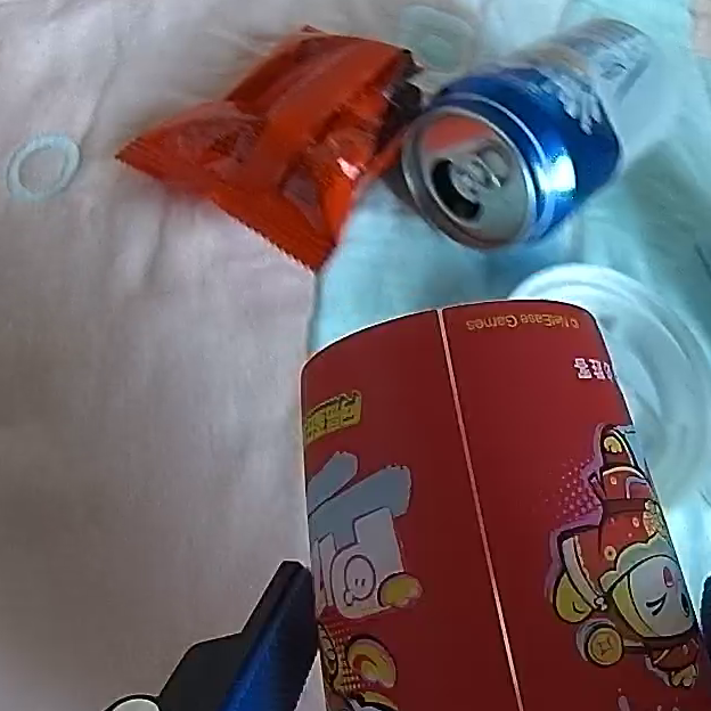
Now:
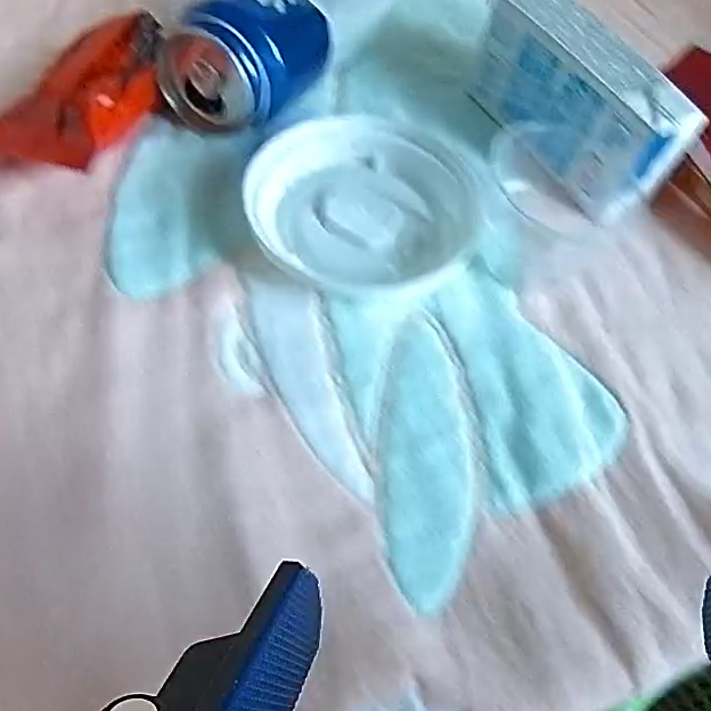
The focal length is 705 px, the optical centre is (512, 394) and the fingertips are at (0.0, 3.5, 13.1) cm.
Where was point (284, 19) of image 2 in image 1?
[585, 139]
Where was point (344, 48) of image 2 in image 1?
[617, 178]
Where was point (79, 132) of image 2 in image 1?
[308, 199]
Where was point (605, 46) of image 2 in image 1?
out of view
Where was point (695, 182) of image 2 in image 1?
out of view
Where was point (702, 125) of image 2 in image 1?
out of view
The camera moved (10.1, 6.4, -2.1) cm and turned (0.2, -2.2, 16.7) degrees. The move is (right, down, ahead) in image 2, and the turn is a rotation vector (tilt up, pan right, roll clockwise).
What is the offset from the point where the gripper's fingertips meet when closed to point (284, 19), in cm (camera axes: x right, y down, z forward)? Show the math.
Same point in image 1: (585, 139)
Lens distortion: too large to triangulate
Estimated depth ≈ 24.7 cm
Right of the camera ≈ -9.3 cm
Down from the camera ≈ -15.2 cm
From the fingertips = (right, down, depth) - fingertips = (-9.3, -15.2, 24.7) - (0.0, 3.5, 13.1) = (-9.3, -18.7, 11.6) cm
Between the fingers? no
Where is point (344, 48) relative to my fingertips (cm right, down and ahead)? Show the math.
Same point in image 1: (617, 178)
Lens distortion: too large to triangulate
Estimated depth ≈ 28.7 cm
Right of the camera ≈ -7.6 cm
Down from the camera ≈ -15.8 cm
From the fingertips = (right, down, depth) - fingertips = (-7.6, -15.8, 28.7) - (0.0, 3.5, 13.1) = (-7.6, -19.3, 15.6) cm
Between the fingers? no
